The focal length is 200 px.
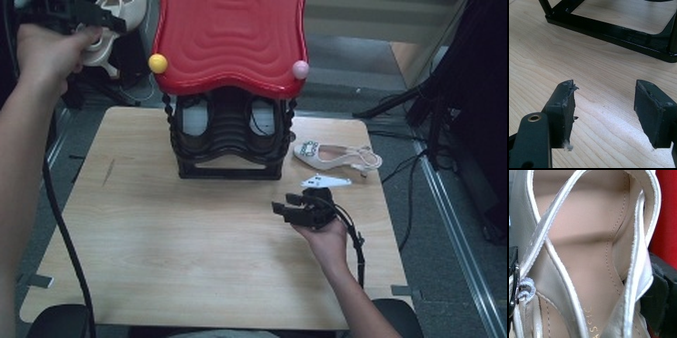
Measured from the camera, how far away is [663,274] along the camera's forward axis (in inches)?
3.39

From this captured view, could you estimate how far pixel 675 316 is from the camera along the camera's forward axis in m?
0.083

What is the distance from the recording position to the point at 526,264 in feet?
0.265

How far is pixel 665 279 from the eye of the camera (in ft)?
0.280

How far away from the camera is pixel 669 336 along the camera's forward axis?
0.086 m

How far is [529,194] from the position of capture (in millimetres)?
86

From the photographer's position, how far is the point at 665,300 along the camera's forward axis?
83mm
